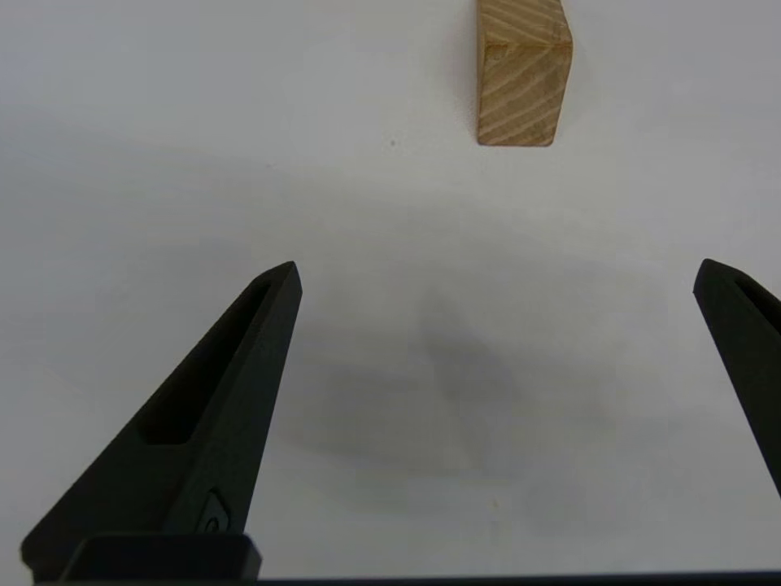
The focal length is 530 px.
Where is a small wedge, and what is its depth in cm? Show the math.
Position in the image: (521, 74)
Endpoints: (477, 73), (569, 73)
Size in the image = 569 − 477 = 92 px
True size ≈ 2.6 cm
Distance = focal length × true size ÷ size in the image = 530 × 2.6 ÷ 92 = 15.0 cm
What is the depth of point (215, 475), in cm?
7.6
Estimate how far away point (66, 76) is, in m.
0.157
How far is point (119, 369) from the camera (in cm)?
17.3
